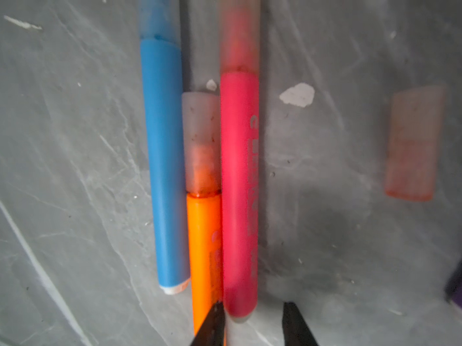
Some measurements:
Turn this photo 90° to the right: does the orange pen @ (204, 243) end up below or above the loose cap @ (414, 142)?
above
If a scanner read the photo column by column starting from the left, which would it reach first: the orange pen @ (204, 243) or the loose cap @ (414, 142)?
the orange pen
